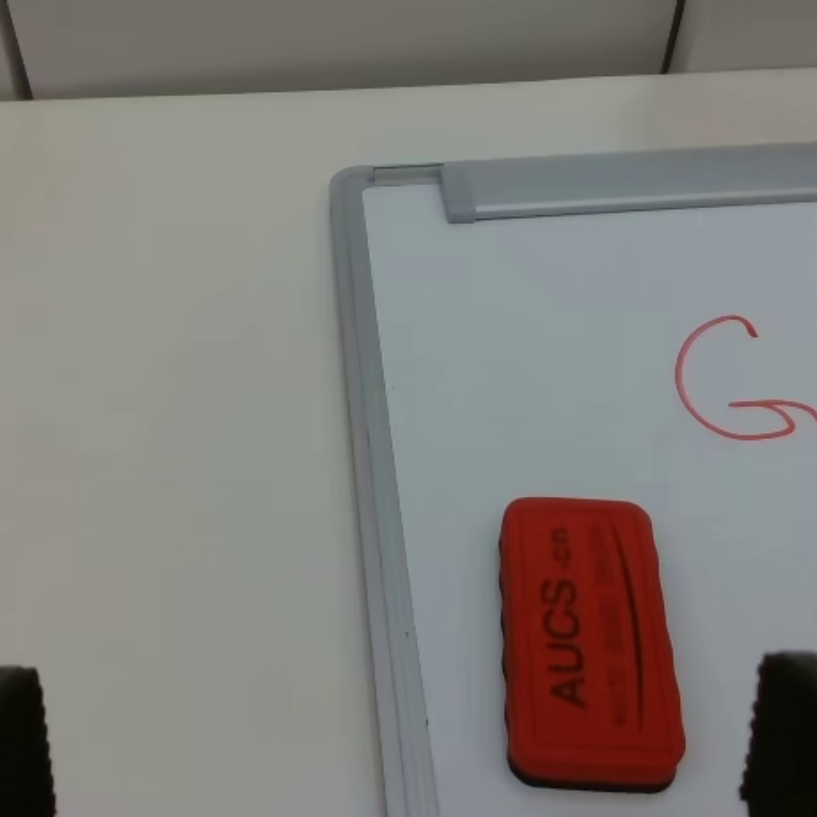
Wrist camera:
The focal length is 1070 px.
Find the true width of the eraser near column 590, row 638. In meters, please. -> 0.057
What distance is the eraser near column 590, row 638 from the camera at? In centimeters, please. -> 37.5
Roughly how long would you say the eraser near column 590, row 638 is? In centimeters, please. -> 10.9
